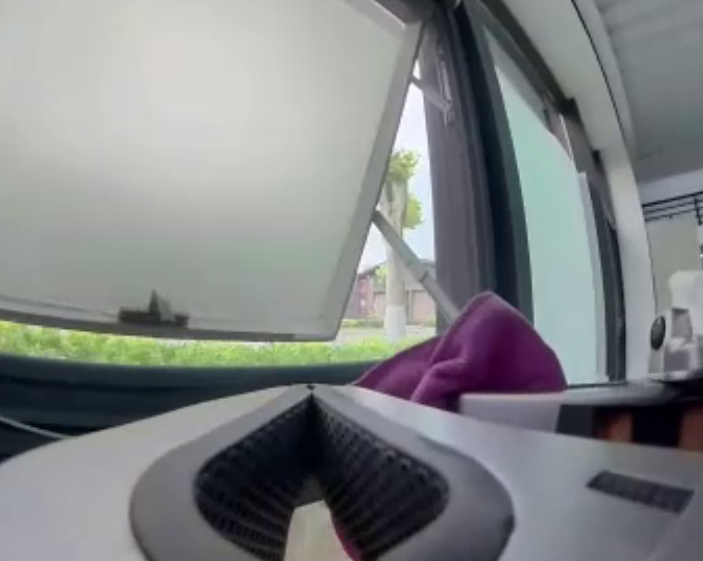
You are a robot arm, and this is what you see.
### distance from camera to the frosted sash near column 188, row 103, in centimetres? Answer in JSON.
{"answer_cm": 38.2}

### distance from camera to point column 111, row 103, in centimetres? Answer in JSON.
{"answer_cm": 31.8}

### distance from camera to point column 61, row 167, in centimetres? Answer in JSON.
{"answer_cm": 30.2}

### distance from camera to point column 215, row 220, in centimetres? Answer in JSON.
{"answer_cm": 45.6}

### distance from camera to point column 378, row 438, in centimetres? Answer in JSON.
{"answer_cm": 8.0}

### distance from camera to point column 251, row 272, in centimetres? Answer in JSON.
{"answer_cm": 51.4}

